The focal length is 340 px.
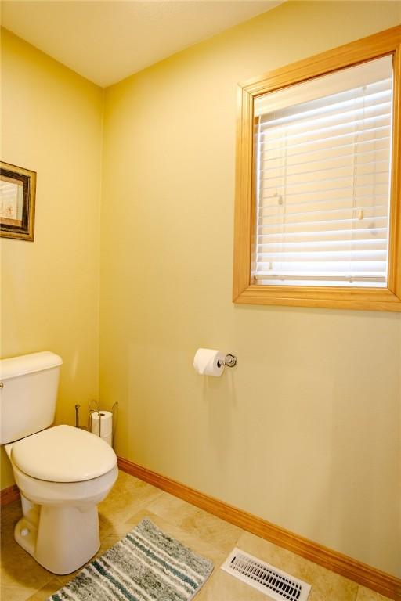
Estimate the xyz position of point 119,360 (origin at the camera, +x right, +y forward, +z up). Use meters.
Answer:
(-0.52, 2.19, -0.39)

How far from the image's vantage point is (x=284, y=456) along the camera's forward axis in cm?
157

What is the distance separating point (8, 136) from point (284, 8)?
1465 millimetres

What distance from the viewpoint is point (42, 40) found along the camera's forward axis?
1.79 metres

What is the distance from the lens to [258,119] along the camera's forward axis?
1633 millimetres

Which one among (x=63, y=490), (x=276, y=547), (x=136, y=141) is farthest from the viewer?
(x=136, y=141)

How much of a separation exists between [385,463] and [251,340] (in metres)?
0.73

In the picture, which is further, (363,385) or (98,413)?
(98,413)

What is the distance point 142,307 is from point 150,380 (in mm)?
439

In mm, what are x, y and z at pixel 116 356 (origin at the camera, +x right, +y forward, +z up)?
(-548, 2207, -364)

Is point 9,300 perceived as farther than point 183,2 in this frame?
Yes

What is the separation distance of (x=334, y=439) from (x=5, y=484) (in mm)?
1696

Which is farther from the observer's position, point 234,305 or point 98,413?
point 98,413

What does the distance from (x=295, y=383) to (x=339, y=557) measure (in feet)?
2.40

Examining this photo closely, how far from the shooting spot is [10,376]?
1.60m

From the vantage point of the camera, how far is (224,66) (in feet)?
5.56

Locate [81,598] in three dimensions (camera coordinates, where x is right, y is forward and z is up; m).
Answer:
(-0.45, 1.30, -1.14)

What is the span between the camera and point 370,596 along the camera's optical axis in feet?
4.36

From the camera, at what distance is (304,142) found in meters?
1.52

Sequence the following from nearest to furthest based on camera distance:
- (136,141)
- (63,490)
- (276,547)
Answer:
(63,490)
(276,547)
(136,141)

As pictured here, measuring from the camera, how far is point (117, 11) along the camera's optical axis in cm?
158

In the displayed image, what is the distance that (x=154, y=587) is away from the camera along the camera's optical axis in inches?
53.4

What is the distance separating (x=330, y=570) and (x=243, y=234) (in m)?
1.52
